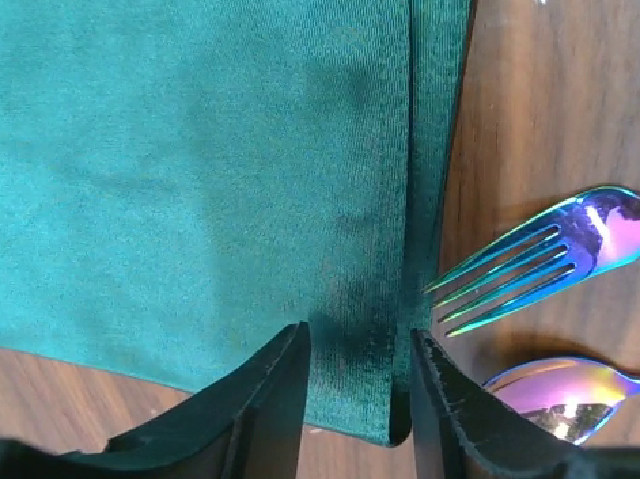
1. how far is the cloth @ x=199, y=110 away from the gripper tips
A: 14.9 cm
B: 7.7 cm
B
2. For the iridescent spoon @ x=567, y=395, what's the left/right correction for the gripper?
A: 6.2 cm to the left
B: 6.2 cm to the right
B
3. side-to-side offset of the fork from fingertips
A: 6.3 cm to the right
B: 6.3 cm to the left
A
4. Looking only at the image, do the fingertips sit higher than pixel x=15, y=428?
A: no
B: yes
B
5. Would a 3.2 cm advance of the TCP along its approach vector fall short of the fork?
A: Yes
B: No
B
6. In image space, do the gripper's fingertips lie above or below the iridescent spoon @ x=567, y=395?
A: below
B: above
B
